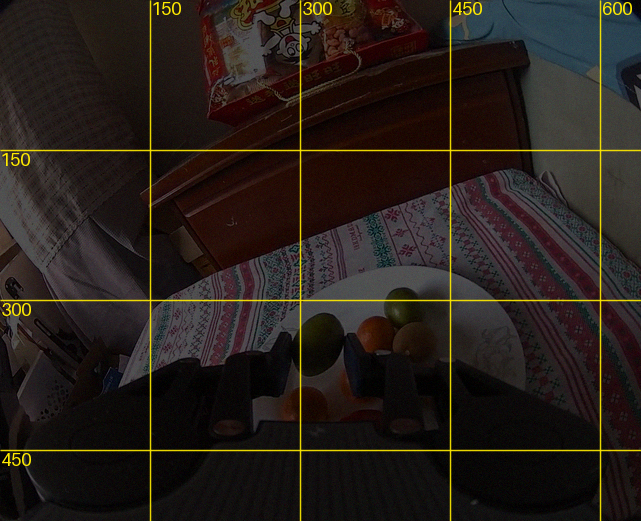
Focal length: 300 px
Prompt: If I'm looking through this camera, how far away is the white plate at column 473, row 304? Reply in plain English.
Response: The range from the camera to the white plate at column 473, row 304 is 0.195m.

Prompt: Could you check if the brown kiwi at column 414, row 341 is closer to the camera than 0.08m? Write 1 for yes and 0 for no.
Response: 0

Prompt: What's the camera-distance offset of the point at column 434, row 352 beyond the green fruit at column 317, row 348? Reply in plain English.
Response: The range offset of the point at column 434, row 352 beyond the green fruit at column 317, row 348 is 0.056m.

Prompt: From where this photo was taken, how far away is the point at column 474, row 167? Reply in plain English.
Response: The point at column 474, row 167 is at a depth of 0.297m.

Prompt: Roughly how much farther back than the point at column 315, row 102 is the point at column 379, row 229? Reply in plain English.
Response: Relative to the point at column 315, row 102, the point at column 379, row 229 is further back by 0.069m.

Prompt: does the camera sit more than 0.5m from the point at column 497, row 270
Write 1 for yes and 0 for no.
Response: 0

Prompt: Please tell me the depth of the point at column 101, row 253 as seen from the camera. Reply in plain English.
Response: Judging by eye, the point at column 101, row 253 is 0.464m from the camera.

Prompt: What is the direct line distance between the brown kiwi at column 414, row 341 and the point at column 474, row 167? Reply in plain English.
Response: In the real scene, the brown kiwi at column 414, row 341 and the point at column 474, row 167 are separated by 0.234m, point to point.

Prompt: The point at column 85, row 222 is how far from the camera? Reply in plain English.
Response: The z-distance from the camera to the point at column 85, row 222 is 0.435m.

